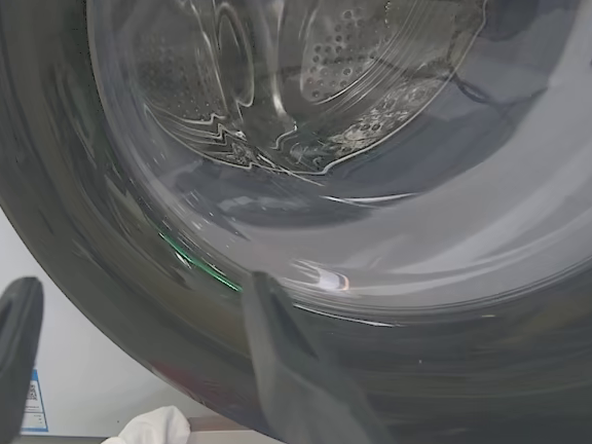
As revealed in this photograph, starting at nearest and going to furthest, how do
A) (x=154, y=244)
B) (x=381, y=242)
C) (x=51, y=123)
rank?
1. (x=51, y=123)
2. (x=154, y=244)
3. (x=381, y=242)

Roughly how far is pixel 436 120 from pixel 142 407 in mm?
389

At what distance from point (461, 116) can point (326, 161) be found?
0.104m

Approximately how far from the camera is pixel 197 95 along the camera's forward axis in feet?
1.268

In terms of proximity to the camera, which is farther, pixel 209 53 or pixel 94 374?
pixel 94 374

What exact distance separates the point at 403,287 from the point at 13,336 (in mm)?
422

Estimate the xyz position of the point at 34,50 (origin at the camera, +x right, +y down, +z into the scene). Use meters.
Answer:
(-0.159, -0.108, 0.288)

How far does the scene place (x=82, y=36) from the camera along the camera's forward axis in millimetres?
307

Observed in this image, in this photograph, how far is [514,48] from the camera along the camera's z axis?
40.3 centimetres

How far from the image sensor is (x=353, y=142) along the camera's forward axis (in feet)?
1.441

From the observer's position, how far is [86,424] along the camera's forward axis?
511mm

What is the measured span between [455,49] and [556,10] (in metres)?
0.064

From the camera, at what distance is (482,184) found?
1.483 feet

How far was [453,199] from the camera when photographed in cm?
45.5

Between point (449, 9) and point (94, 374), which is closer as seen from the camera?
point (449, 9)

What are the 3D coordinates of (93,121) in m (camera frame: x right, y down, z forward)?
(-0.138, -0.070, 0.328)

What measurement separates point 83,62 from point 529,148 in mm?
340

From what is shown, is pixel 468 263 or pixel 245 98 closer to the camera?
pixel 245 98

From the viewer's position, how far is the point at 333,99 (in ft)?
1.380

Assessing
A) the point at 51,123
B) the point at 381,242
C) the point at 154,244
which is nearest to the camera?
the point at 51,123

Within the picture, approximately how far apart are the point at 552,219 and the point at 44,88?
0.403 m

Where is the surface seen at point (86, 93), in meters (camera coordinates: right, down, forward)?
(-0.138, -0.088, 0.320)

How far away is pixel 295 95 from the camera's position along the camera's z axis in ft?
1.354
